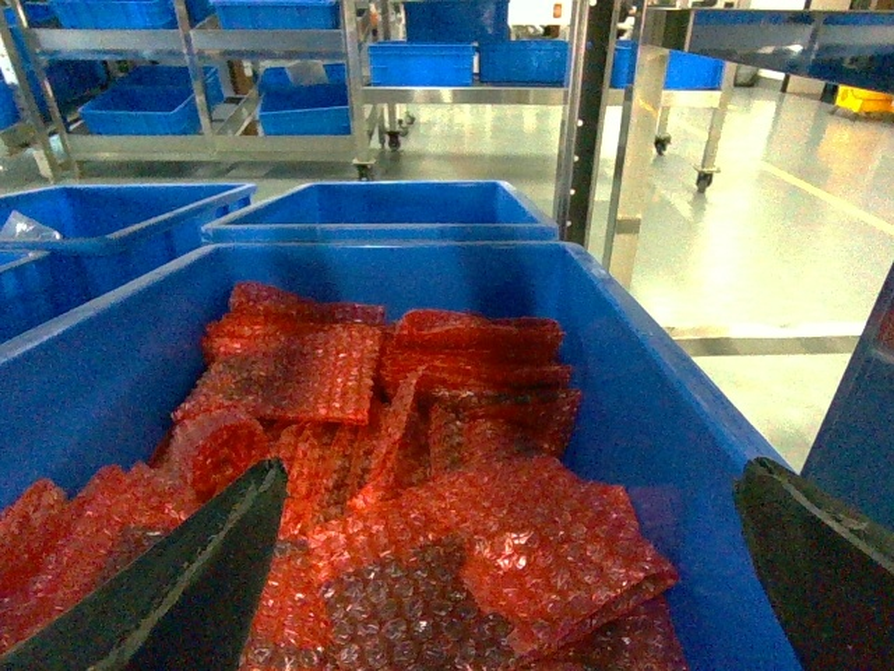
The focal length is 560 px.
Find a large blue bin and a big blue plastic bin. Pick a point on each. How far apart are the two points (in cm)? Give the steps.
Large blue bin: at (337, 210), depth ≈ 96.6 cm
Big blue plastic bin: at (129, 229), depth ≈ 58.5 cm
Offset in the image plane ≈ 17.8 cm
Depth offset = 96.6 − 58.5 = 38.1 cm
Distance = √(offset in the image plane² + depth offset²) = √(17.8² + 38.1²) = 42.1 cm
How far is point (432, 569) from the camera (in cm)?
24.3
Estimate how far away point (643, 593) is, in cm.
23.0
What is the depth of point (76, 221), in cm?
95.8
